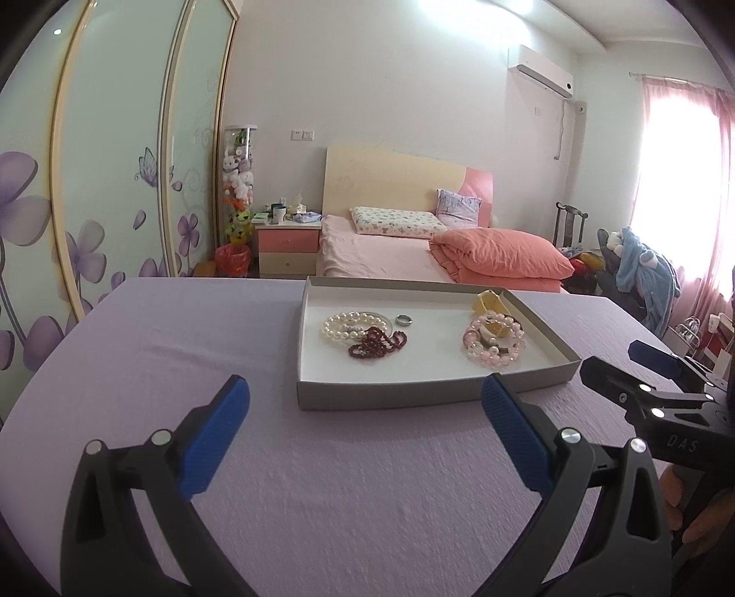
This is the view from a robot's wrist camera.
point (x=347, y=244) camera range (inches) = 65
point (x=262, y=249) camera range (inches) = 75
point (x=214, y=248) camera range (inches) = 80
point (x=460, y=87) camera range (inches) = 73
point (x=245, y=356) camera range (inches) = 11
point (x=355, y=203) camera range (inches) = 84
